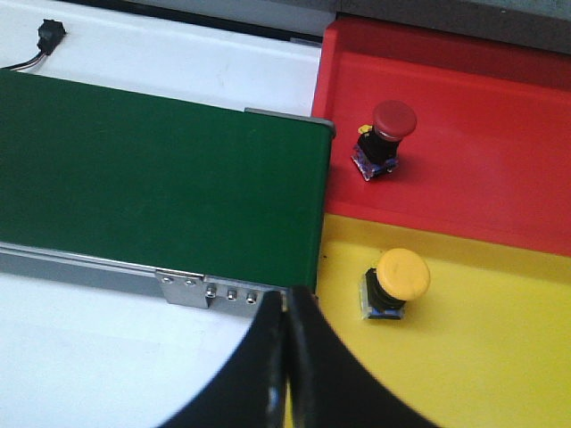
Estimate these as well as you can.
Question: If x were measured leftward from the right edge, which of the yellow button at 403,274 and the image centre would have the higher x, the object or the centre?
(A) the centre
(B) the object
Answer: (A) the centre

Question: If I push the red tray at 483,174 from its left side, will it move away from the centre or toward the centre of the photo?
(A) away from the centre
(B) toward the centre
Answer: (A) away from the centre

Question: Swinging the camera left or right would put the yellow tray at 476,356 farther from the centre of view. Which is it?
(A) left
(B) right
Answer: (A) left

